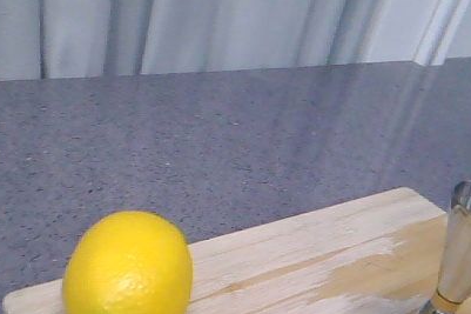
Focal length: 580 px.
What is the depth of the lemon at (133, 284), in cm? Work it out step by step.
Real size: about 6.5 cm
Edges: (62, 284), (190, 284)
Size in the image = 190 - 62 = 128 px
Depth = focal length * real size / size in the image = 580 * 6.5 / 128 = 29.5 cm
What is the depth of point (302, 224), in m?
0.452
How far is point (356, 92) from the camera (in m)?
0.785
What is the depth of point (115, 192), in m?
0.467
